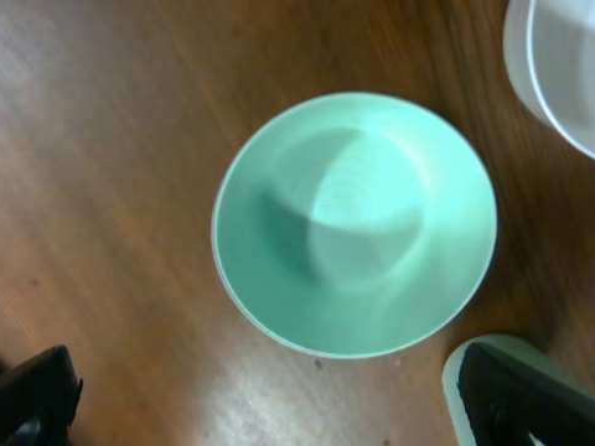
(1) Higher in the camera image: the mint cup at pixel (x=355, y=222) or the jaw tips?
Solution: The mint cup at pixel (x=355, y=222) is higher in the camera image.
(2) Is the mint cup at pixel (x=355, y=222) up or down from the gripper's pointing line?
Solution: Move the gripper down.
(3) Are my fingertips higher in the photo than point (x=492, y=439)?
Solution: Yes.
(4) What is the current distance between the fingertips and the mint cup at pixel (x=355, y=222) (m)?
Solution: 0.134 meters, roughly.
